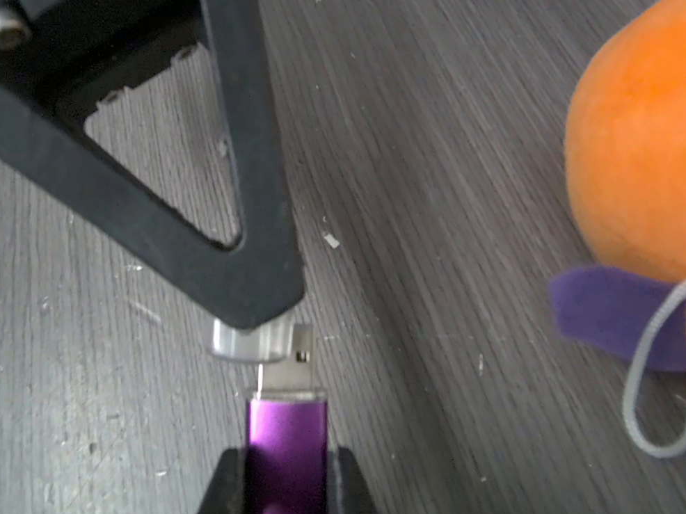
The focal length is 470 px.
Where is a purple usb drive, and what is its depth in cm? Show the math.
Location: (285, 430)
Edges: (248, 452), (326, 452)
Apparent size = 326 - 248 = 78 px
Real size: about 1.5 cm
Distance from the camera = focal length * real size / apparent size = 470 * 1.5 / 78 = 9.0 cm
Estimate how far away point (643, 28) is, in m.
0.118
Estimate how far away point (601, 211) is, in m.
0.116
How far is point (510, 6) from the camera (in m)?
0.206
